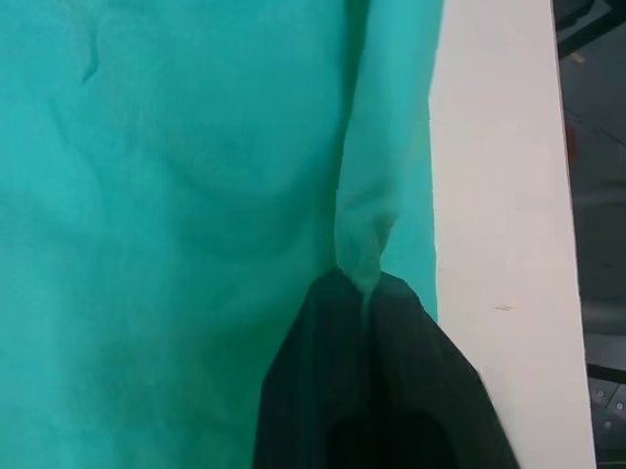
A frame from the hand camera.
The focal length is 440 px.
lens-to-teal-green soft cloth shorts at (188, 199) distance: 10.4 cm
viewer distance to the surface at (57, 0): 10.7 cm
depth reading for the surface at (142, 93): 10.7 cm
